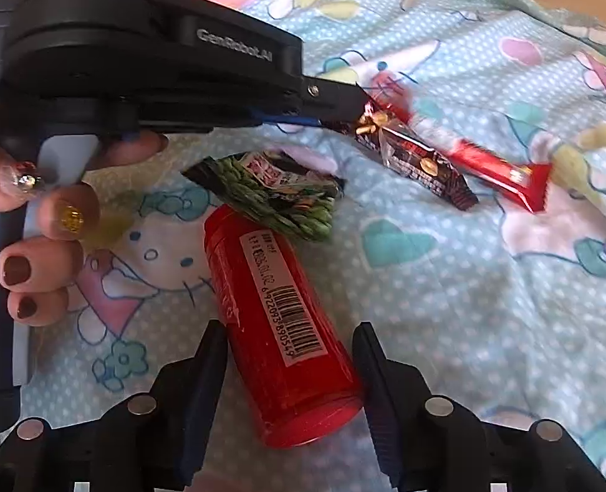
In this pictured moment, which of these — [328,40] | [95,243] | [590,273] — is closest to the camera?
[590,273]

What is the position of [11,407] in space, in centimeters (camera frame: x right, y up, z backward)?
(-9.7, -5.5, -9.2)

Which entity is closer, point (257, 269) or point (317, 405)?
point (317, 405)

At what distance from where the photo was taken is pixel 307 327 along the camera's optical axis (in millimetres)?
113

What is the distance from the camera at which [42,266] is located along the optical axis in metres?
0.093

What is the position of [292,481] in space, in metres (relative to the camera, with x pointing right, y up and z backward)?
(-0.003, -0.070, -0.098)

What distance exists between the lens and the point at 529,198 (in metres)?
0.149

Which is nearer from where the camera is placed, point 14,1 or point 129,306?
point 14,1

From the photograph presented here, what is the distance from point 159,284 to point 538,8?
38.2 centimetres

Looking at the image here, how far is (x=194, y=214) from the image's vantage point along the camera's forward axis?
19.0 centimetres

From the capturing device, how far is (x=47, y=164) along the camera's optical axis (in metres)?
0.092

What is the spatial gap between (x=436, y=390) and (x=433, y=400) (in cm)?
3.4

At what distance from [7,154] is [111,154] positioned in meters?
0.047

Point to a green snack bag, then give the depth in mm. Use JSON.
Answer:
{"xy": [281, 191], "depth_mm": 151}

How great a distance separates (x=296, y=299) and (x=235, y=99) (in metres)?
0.066

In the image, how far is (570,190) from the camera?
14.7 cm

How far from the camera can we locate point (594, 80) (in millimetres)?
190

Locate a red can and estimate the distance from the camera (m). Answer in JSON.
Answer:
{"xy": [281, 316], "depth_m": 0.115}

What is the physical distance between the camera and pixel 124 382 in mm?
132

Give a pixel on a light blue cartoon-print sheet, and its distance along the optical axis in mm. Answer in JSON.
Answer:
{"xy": [574, 328], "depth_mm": 111}
